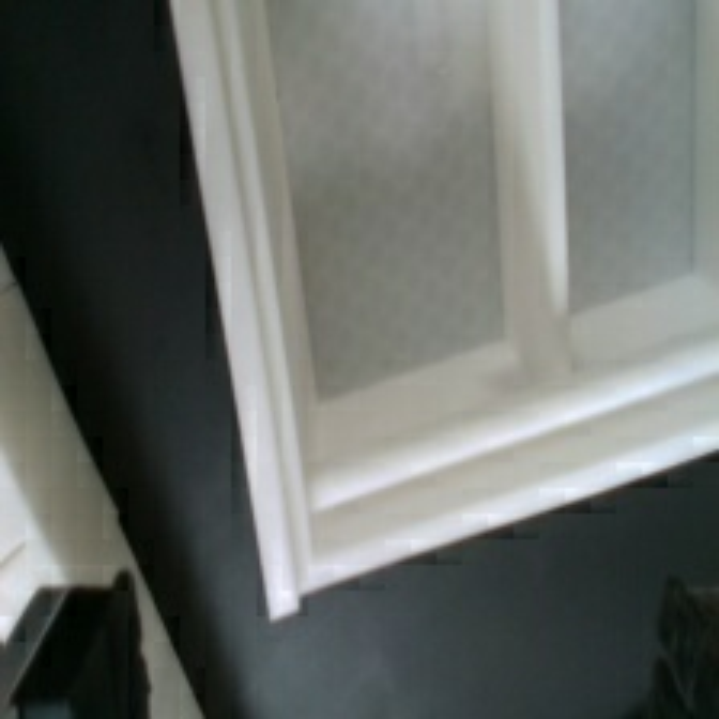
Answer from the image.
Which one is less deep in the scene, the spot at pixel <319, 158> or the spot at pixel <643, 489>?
the spot at pixel <319, 158>
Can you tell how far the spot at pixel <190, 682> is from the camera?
around 175 mm
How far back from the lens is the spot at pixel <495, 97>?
around 148 mm
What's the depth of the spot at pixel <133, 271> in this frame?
around 150 mm
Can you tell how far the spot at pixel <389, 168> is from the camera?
around 149 mm
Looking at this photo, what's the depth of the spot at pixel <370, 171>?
around 149 mm
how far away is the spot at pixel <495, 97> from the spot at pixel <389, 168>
around 33 mm
